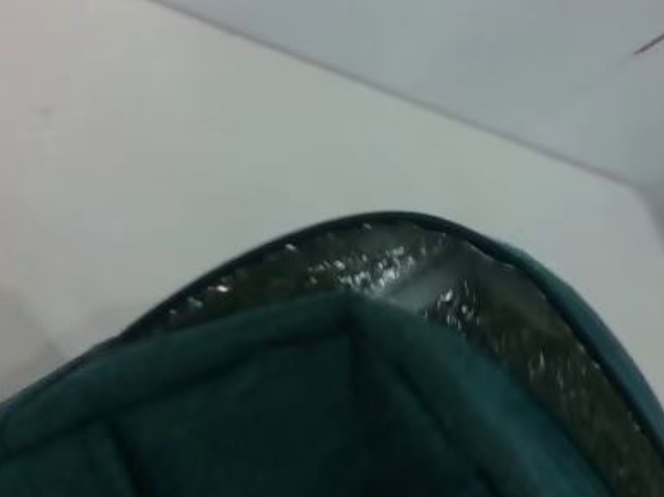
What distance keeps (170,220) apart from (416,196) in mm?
205

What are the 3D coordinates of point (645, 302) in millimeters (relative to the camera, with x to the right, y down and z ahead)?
(243, 42, 812)

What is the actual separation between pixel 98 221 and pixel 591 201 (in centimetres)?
49.5

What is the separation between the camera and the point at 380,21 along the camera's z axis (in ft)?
1.826

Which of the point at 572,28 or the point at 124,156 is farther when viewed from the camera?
the point at 572,28

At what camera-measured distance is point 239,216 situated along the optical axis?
1.570 ft

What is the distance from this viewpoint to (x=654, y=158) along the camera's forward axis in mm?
843

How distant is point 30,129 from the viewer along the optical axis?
15.85 inches

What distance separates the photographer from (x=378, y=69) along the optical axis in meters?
0.602

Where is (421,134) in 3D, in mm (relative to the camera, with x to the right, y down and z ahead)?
(55, -70, 644)

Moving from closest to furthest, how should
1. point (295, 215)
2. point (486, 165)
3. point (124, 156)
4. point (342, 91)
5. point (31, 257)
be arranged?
point (31, 257), point (124, 156), point (295, 215), point (342, 91), point (486, 165)

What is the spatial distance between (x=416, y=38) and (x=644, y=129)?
0.898ft

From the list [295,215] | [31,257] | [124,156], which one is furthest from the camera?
[295,215]

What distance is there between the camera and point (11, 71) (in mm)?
408

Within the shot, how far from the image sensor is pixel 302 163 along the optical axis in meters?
0.536

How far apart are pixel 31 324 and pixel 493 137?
0.426 m

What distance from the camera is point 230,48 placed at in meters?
0.528

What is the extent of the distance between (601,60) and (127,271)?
0.379 metres

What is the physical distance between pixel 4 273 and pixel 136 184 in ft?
0.283

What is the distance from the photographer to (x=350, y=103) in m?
0.594

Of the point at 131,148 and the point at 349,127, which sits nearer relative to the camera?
the point at 131,148

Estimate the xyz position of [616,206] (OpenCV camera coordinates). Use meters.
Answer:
(0.229, -0.034, 0.847)
